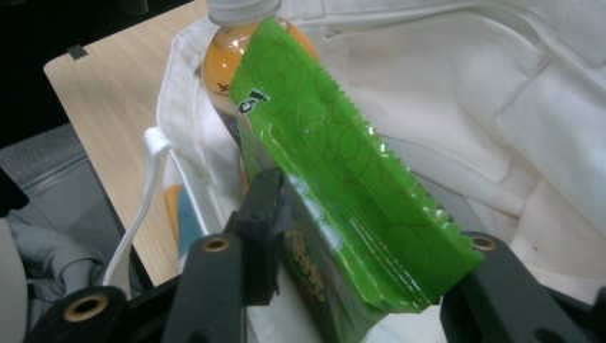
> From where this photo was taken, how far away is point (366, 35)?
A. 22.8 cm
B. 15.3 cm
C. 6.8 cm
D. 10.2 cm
A
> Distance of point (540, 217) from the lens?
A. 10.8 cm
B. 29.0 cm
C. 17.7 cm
C
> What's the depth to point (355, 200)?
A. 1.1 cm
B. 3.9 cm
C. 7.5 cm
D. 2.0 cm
C
